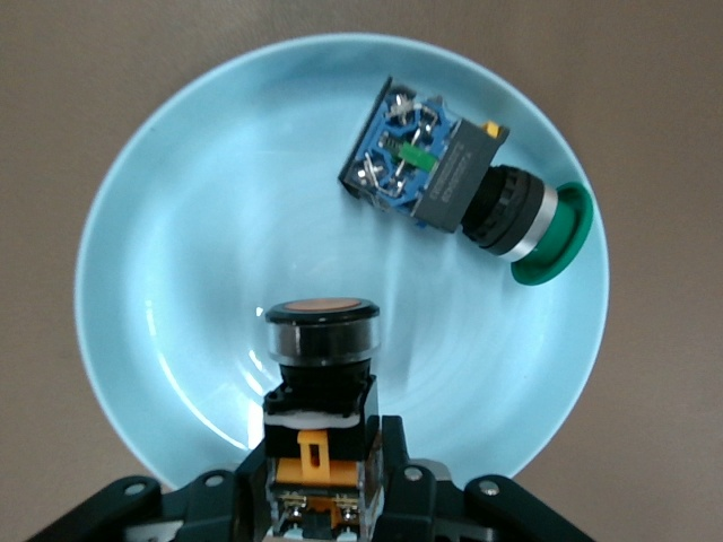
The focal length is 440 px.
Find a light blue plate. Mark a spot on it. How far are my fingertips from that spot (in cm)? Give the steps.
Where the fingertips would meet: at (337, 441), depth: about 16.4 cm
Light blue plate: at (221, 219), depth: about 15.7 cm
Forward = object depth - fingertip depth = 15.7 - 16.4 = -0.7 cm
Right of the fingertips: about -4.1 cm
Down from the fingertips: about -8.2 cm
Straight-line distance = sqrt(forward^2 + right^2 + down^2) = sqrt((-0.7)^2 + (-4.1)^2 + (-8.2)^2) = 9.2 cm
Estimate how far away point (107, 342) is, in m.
0.151
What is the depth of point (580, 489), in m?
0.214
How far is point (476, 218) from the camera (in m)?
0.143
